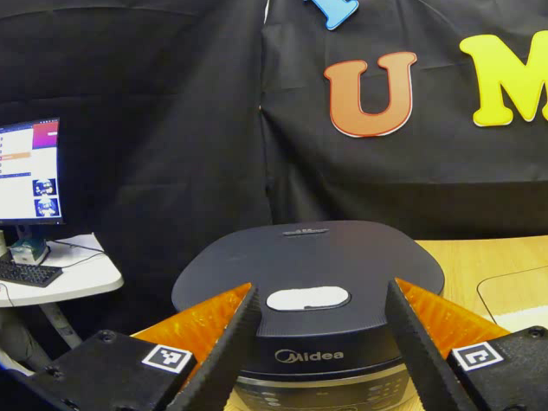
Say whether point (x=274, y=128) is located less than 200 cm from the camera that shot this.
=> Yes.
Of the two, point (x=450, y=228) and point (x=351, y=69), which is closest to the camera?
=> Point (x=450, y=228).
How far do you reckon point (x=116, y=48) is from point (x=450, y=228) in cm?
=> Approx. 124.2 cm.
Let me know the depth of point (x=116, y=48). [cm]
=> Approx. 67.4 cm.
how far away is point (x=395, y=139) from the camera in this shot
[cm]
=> Approx. 70.4 cm.
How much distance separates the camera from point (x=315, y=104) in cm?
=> Approx. 87.4 cm.
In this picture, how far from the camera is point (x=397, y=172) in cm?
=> Approx. 70.9 cm.
